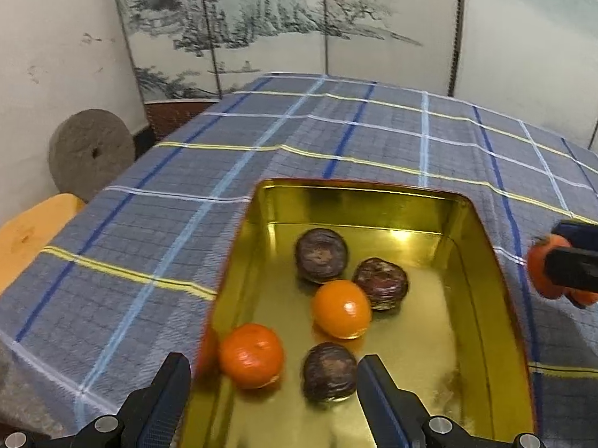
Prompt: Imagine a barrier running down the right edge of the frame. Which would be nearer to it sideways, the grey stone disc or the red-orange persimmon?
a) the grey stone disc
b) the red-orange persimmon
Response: b

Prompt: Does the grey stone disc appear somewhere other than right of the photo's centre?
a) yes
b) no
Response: a

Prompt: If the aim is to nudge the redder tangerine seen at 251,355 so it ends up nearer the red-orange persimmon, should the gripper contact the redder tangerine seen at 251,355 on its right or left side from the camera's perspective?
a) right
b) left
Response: b

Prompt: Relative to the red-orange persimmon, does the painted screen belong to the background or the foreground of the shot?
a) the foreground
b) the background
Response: b

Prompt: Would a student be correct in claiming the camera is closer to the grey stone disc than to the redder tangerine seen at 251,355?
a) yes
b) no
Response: b

